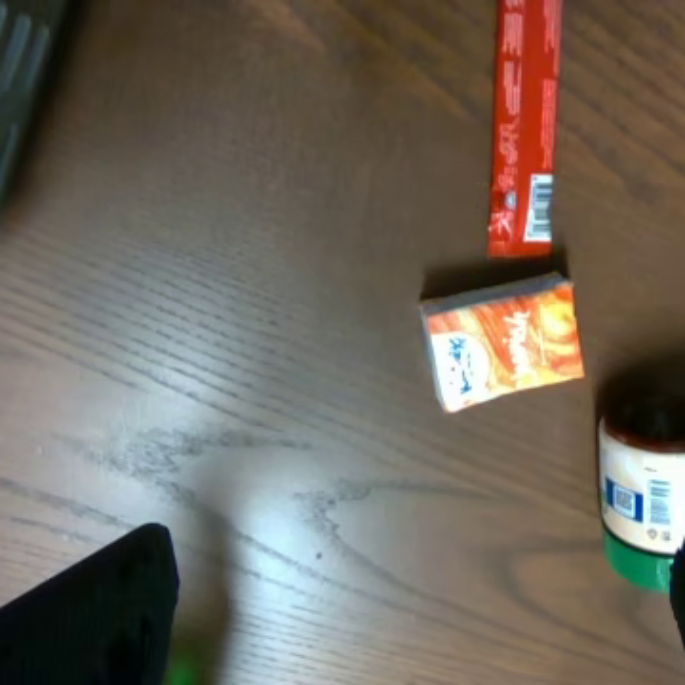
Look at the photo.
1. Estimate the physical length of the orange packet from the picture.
around 7.2 cm
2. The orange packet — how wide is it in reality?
around 5.1 cm
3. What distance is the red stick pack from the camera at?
around 28.6 cm
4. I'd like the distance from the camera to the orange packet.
around 29.3 cm
